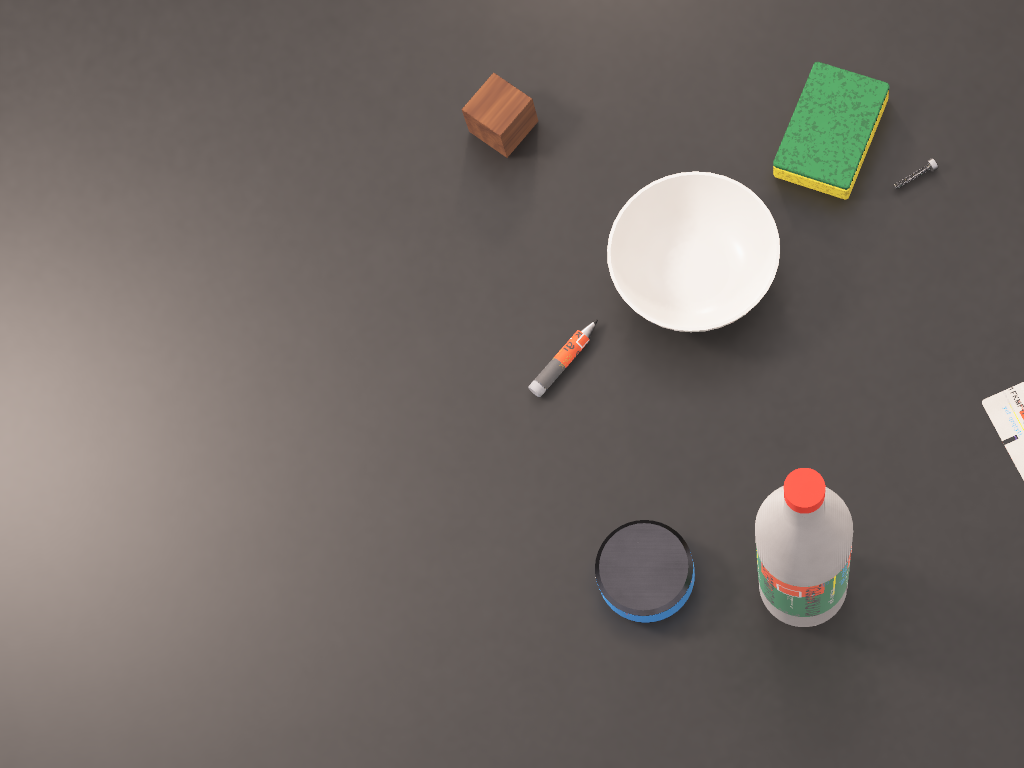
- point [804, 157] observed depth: 1.82 m.
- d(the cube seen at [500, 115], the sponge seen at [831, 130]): 0.31 m.
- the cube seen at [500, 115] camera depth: 1.86 m.
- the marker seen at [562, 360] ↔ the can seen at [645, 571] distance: 0.22 m.
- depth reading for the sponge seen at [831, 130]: 1.83 m.
